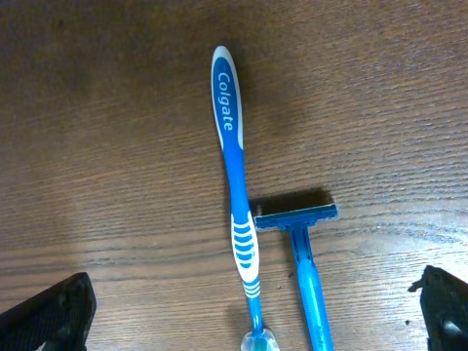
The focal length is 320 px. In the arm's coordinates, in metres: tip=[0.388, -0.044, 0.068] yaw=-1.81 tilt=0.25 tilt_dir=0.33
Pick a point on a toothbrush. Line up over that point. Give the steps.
Toothbrush: at (222, 98)
Going straight down, the gripper lands at: (263, 216)
Gap right in the image ≈ -0.020 m
Gap up in the image ≈ 0.057 m
Image right, in the arm's axes = (cos(yaw), sin(yaw)) = (cos(-1.81), sin(-1.81)) = (-0.237, -0.972)
Image up, in the arm's axes = (-sin(yaw), cos(yaw)) = (0.972, -0.237)
Move = gap right * image right + gap up * image up = -0.020 * (-0.237, -0.972) + 0.057 * (0.972, -0.237) = (0.060, 0.006) m
Goal = tip + move = (0.388, -0.044) + (0.060, 0.006) = (0.448, -0.038) m
Distance to move = sqrt(0.060^2 + 0.006^2) = 0.060 m
Already lined up (within 0.02 m)? 0.060 >= 0.02, so no
